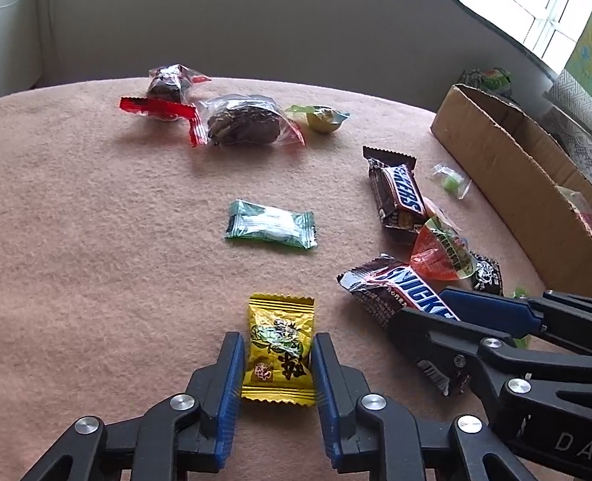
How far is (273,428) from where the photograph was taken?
0.342ft

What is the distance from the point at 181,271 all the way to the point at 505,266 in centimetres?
21.9

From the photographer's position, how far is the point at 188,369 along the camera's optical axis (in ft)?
0.365

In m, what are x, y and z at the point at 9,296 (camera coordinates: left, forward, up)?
(0.135, 0.104, -0.024)

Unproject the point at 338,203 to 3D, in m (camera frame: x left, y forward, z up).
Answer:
(-0.026, 0.197, 0.023)

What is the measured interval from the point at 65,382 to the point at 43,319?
32mm

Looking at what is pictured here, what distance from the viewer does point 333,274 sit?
0.525ft

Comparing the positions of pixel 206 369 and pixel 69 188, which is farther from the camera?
pixel 69 188

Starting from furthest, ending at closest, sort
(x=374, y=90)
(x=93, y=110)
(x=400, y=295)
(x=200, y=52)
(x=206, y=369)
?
(x=374, y=90)
(x=200, y=52)
(x=93, y=110)
(x=400, y=295)
(x=206, y=369)

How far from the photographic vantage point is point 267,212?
0.170m

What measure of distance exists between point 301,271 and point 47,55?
0.781 metres

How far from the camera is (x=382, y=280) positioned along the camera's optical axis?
0.467ft

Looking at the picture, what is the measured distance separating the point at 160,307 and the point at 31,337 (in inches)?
2.47

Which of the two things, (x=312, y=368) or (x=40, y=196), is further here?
(x=40, y=196)

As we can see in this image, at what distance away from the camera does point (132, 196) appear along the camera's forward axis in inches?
6.34

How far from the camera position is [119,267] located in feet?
0.433

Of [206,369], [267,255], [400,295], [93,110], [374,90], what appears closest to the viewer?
[206,369]

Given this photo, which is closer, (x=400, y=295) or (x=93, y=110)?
(x=400, y=295)

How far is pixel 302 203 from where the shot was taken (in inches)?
7.43

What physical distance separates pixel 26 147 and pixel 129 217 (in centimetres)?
12.7

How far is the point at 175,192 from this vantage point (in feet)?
0.558

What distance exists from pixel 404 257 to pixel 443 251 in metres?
0.024

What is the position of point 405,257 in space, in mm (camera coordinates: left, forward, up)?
(-65, 180, -9)
